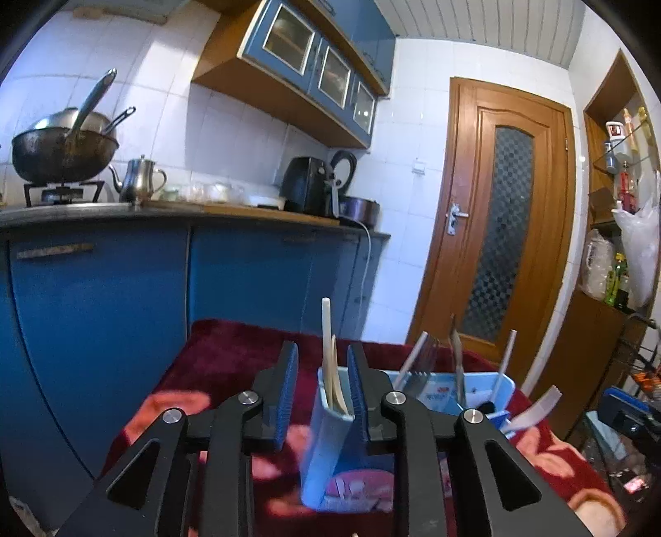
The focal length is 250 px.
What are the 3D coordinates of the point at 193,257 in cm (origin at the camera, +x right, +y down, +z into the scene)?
(-27.3, -5.2, 47.9)

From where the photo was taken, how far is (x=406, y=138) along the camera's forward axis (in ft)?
4.45

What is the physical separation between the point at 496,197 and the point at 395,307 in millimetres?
917

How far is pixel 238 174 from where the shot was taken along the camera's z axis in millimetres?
1073

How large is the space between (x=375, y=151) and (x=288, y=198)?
754mm

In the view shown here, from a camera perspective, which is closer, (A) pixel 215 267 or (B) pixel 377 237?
(A) pixel 215 267

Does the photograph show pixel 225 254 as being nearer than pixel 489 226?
Yes

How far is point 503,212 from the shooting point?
1139mm

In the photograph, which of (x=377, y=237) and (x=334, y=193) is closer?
(x=334, y=193)

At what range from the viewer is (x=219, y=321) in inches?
17.58

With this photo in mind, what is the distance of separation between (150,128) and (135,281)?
68.2 centimetres

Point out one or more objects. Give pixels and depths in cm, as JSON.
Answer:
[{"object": "red tablecloth", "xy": [231, 355], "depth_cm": 35.0}, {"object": "blue utensil caddy", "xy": [331, 446], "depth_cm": 13.5}]

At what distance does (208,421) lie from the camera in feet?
0.23

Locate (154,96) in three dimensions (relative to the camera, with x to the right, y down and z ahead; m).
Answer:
(-0.624, -0.683, 0.582)

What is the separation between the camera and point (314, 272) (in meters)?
0.92

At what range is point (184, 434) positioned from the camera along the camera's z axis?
2.41 inches

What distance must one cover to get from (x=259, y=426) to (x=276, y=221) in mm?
625

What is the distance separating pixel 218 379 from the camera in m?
0.29
